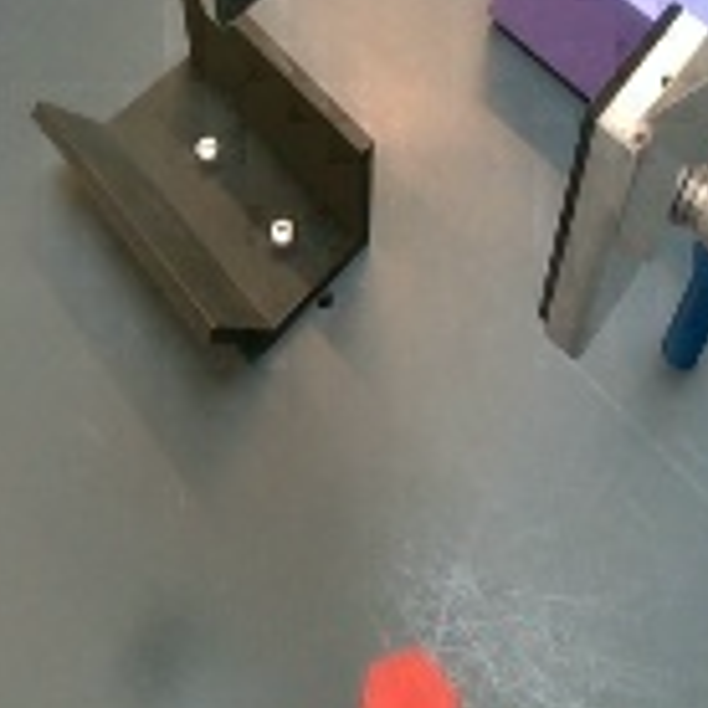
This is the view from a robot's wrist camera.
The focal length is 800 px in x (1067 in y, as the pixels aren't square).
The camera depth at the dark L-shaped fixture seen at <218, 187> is 36 centimeters.
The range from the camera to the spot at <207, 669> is 28 centimeters.
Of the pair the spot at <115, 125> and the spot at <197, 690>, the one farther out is the spot at <115, 125>.
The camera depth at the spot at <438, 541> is 30 centimeters.
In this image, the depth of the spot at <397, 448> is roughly 32 centimeters.
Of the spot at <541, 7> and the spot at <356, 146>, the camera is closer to the spot at <356, 146>.
